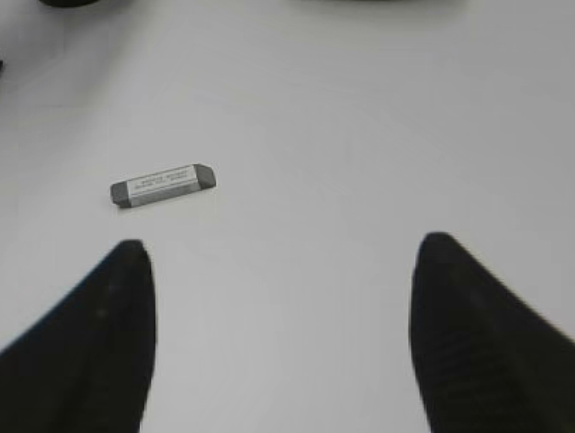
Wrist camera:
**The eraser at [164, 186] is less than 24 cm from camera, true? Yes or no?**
no

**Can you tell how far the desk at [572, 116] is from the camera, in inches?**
17.8

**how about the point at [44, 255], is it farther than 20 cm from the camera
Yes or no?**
yes

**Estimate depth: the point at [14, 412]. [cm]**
7.4

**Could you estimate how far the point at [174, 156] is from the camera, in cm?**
45.8

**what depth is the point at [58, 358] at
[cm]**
8.4

